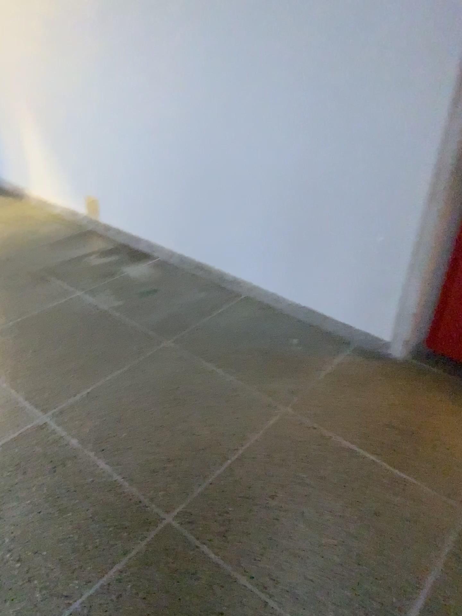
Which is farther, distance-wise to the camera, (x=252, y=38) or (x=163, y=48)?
(x=163, y=48)

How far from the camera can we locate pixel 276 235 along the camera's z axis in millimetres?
2619

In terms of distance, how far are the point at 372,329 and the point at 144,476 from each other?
1.28m

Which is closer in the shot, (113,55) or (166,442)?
(166,442)

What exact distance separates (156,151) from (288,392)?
5.26 feet

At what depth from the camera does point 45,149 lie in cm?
361

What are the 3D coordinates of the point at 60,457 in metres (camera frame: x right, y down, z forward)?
(-0.61, 0.56, 1.82)

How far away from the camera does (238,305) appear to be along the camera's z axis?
9.10 feet

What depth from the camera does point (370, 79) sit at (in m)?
2.02

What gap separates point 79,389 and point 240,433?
27.8 inches

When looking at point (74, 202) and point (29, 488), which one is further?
point (74, 202)

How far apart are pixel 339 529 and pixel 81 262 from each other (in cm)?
220

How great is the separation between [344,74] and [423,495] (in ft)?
5.37

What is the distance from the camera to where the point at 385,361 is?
7.89 feet

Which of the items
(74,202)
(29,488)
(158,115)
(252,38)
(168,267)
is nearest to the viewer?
(29,488)

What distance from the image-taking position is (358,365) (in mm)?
2371

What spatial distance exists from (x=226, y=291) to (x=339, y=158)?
1006 mm

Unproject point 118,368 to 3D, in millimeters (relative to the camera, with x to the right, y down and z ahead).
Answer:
(-500, 298, 2275)

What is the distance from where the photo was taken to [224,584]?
1459 millimetres

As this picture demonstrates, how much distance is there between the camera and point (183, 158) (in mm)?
2822

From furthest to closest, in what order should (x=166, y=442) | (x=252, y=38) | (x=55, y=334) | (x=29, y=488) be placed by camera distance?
(x=55, y=334) > (x=252, y=38) > (x=166, y=442) > (x=29, y=488)

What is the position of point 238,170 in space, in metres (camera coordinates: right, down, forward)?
(0.04, -0.67, 2.61)

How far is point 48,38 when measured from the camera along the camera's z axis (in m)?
3.16
